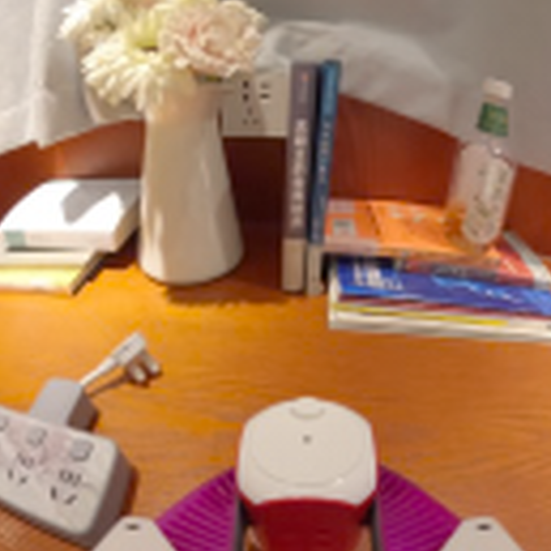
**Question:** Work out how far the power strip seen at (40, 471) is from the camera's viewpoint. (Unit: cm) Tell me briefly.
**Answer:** Depth: 18.1cm.

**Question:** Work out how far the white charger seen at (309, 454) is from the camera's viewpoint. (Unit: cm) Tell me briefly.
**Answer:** Depth: 11.4cm.

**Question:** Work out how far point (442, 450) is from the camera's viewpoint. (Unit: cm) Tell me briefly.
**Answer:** Depth: 23.7cm.

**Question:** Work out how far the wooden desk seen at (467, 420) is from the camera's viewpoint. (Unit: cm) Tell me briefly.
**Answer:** Depth: 25.8cm.

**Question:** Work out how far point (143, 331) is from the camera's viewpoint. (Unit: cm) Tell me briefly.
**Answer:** Depth: 35.7cm.

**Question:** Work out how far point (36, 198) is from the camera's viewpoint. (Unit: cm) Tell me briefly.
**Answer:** Depth: 49.6cm.

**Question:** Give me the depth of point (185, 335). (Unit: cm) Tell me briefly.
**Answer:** 35.1cm from the camera.

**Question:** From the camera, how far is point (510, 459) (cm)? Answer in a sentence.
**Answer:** It's about 22.1cm away.

